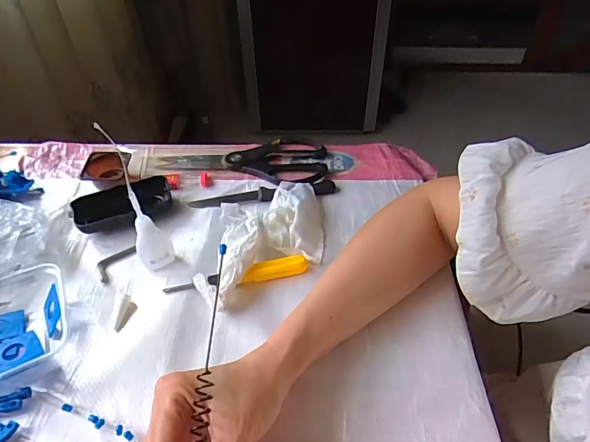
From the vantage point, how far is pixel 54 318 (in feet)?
1.348

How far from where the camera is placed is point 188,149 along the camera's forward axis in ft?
1.989

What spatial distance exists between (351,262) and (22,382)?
0.992 ft

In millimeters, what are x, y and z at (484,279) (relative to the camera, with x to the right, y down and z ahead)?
(154, 47, 350)

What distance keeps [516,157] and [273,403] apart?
0.907 ft

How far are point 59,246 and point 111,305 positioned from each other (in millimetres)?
103

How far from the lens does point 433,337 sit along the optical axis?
0.395 meters

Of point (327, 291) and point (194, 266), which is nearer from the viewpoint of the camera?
point (327, 291)

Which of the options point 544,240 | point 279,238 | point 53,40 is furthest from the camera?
point 53,40

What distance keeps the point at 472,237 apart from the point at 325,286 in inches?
5.01

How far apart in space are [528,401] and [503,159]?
0.304 metres

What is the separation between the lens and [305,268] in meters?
0.450

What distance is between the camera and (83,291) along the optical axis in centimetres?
43.9

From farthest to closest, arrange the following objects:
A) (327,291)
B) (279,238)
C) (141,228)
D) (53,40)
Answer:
(53,40) → (279,238) → (141,228) → (327,291)

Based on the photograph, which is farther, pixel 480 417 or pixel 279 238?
pixel 279 238

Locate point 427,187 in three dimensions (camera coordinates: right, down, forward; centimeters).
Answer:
(13.4, -3.4, 43.7)

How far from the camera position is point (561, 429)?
0.345 metres

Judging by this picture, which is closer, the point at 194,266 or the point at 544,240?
the point at 544,240

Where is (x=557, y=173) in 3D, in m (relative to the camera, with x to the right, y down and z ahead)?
(0.193, -0.035, 0.318)

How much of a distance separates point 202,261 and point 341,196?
192mm

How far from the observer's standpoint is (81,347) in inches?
15.65

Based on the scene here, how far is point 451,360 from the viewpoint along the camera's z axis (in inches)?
14.98

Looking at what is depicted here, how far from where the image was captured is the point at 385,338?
1.295 ft
